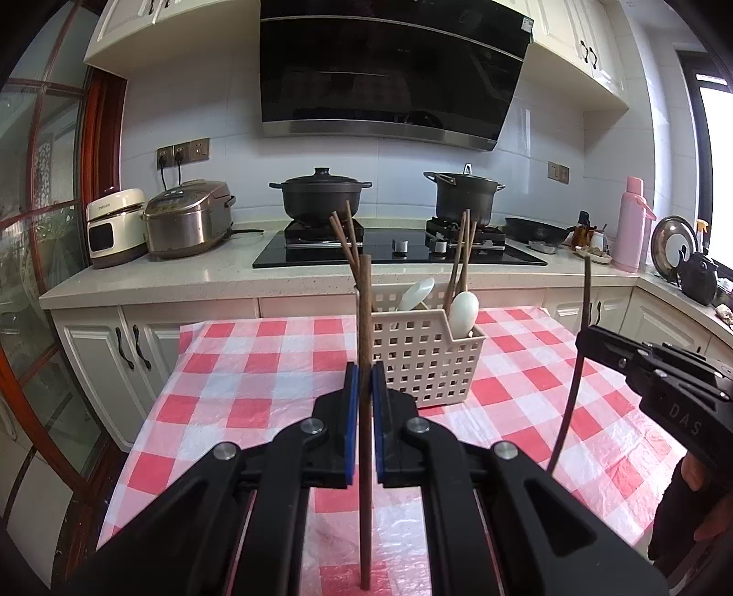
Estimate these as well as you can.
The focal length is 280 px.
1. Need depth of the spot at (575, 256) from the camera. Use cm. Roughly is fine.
Approximately 91 cm.
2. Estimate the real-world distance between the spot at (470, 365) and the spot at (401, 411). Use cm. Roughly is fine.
I get 27 cm.
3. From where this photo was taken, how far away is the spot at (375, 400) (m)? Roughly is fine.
0.10 m.
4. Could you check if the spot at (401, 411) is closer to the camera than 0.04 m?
no
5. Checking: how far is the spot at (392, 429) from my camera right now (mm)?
82 mm.
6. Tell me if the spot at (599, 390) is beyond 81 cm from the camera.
no
